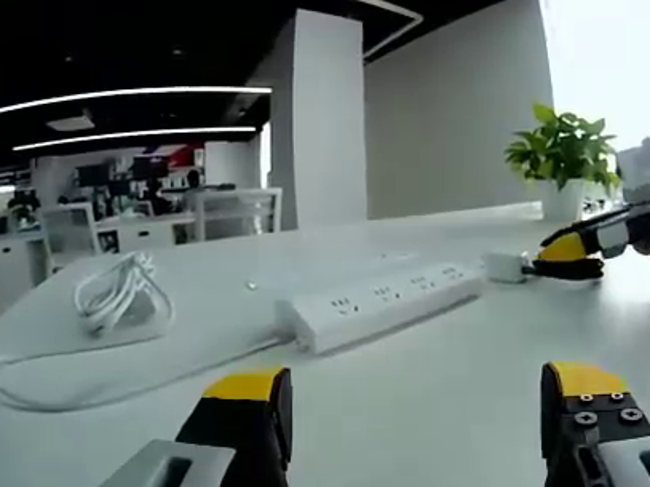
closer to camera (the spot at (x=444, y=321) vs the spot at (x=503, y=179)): The spot at (x=444, y=321).
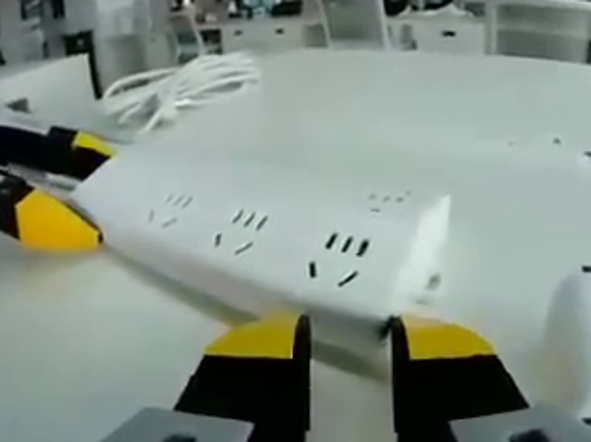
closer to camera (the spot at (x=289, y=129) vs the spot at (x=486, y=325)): The spot at (x=486, y=325).
